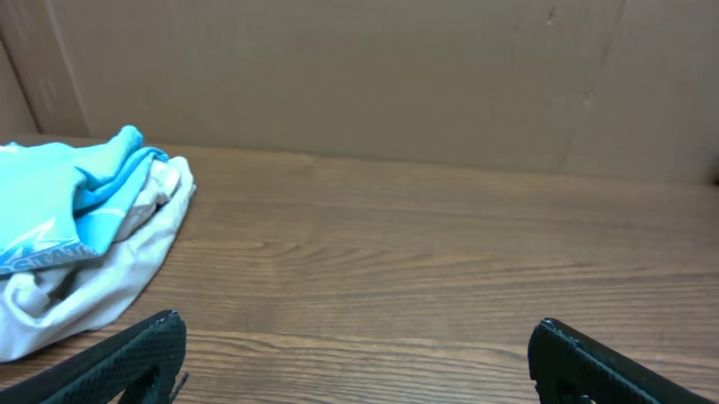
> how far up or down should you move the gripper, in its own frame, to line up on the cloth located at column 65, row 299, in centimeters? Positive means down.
11.1
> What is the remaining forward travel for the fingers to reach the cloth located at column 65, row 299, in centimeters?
14.0
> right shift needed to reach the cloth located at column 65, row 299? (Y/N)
N.
